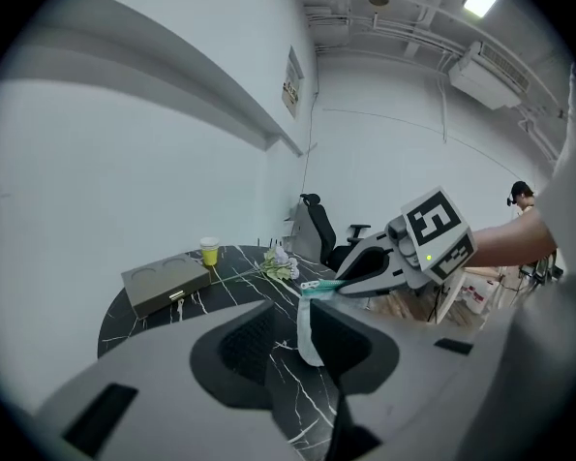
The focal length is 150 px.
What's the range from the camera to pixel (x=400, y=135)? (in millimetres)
The camera is 1319mm from pixel (x=400, y=135).

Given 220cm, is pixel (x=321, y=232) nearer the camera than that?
Yes.

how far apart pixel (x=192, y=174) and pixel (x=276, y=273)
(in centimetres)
It comes to 55.6cm.

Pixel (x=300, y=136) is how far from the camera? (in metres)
1.376m.

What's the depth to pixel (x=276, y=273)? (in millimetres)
I'd estimate 529mm.

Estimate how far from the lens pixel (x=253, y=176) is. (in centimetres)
I'd estimate 104.8cm.

